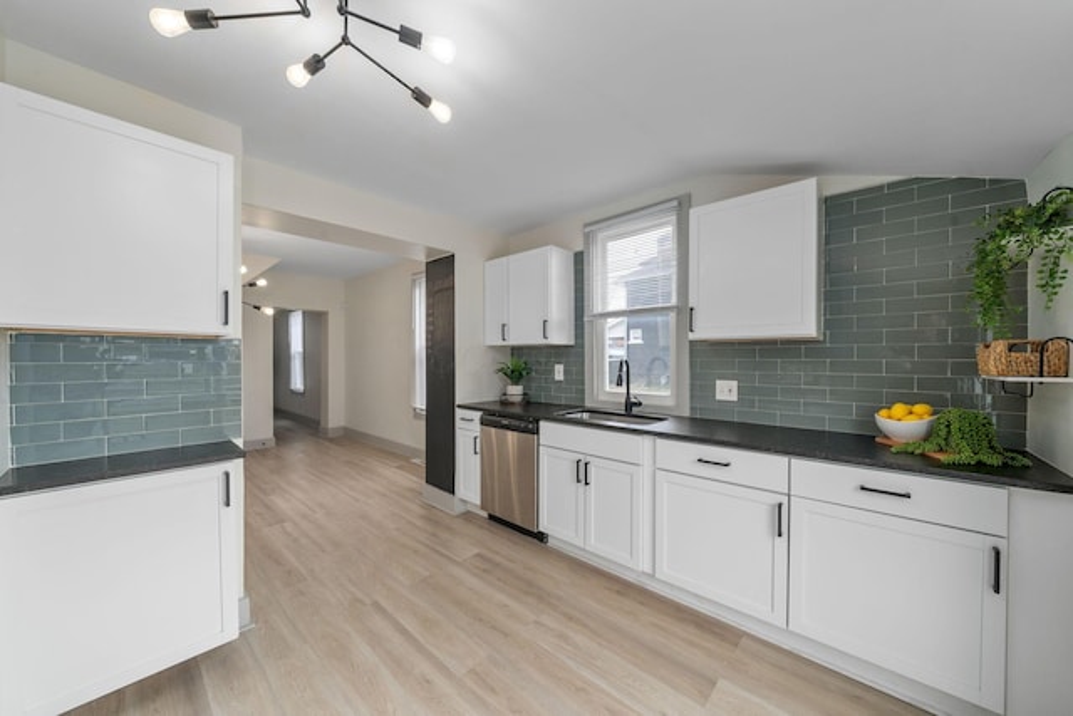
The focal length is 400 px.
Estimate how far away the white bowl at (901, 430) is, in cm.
179.4
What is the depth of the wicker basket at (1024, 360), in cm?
143.0
